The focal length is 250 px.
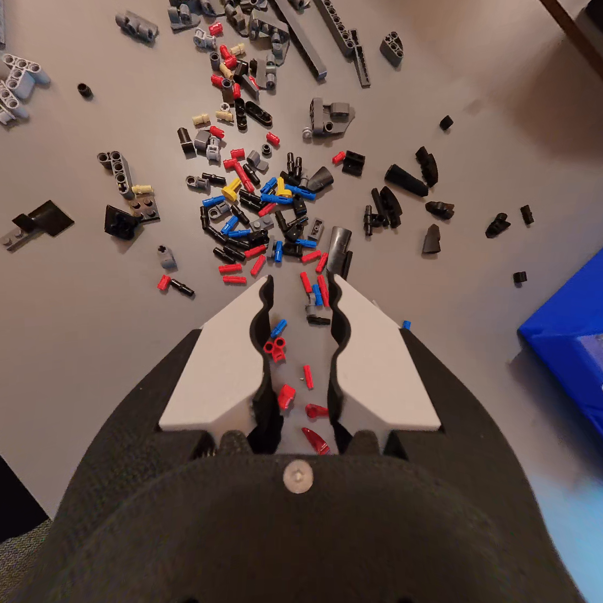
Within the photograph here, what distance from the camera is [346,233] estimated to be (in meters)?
0.189

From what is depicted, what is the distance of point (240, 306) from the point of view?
4.10 inches

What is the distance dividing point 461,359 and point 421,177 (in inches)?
5.97

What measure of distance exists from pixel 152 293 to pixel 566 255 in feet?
1.119

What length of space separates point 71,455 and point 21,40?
0.284 meters

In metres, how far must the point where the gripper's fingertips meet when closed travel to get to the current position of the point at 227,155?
0.117

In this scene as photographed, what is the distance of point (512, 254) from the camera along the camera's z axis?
0.709ft

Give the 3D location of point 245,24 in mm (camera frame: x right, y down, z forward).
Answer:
(-45, -221, 201)

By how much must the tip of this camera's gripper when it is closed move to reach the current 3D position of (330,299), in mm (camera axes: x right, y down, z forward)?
(15, 14, -21)

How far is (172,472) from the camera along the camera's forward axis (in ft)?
0.163

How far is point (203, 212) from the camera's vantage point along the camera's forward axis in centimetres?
17.7

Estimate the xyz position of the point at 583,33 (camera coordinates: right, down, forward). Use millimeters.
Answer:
(288, -274, 258)

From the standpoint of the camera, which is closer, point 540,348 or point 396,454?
point 396,454

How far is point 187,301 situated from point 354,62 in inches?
9.49

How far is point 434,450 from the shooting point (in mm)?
58

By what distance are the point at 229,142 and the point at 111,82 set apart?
9.1 cm

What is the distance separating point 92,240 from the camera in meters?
0.170

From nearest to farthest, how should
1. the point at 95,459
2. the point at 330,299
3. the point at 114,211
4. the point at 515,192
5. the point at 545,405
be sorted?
the point at 95,459 → the point at 330,299 → the point at 114,211 → the point at 545,405 → the point at 515,192

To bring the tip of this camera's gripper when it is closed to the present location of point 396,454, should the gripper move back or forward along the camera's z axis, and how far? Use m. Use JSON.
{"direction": "back", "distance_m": 0.091}

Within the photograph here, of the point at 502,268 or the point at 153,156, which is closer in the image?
the point at 153,156

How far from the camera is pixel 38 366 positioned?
157 millimetres

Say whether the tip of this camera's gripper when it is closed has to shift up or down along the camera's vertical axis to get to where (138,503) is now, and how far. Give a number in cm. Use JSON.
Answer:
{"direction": "down", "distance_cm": 5.1}

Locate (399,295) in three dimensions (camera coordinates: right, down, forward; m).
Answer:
(0.077, -0.005, 0.198)

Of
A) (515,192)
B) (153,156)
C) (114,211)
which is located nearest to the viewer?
(114,211)

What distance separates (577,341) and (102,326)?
299 mm

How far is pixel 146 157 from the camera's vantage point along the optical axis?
0.596ft

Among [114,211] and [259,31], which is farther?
[259,31]
